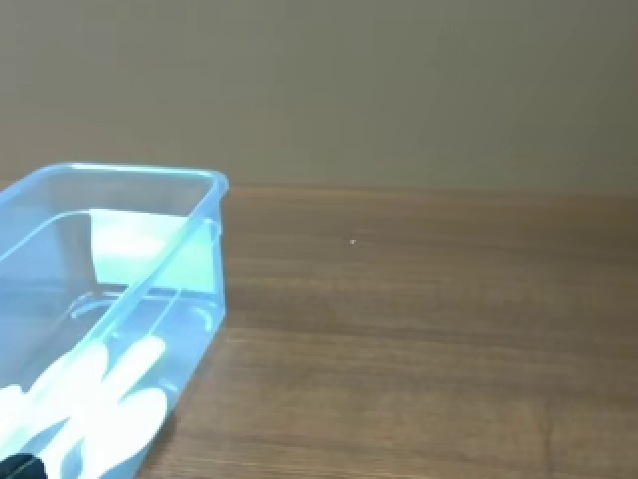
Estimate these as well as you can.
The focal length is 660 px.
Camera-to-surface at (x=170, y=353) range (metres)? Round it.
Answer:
0.38 m
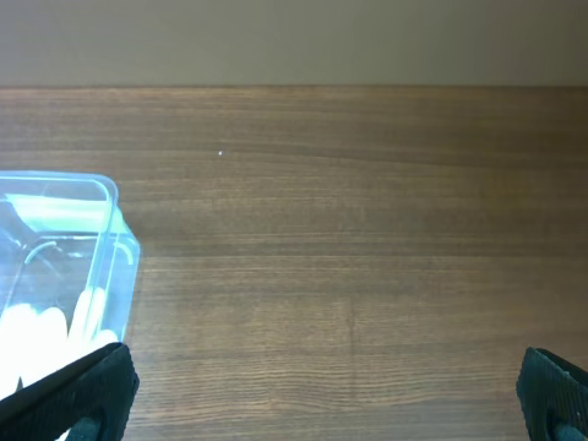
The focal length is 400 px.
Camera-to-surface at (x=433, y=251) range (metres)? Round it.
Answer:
0.42 m
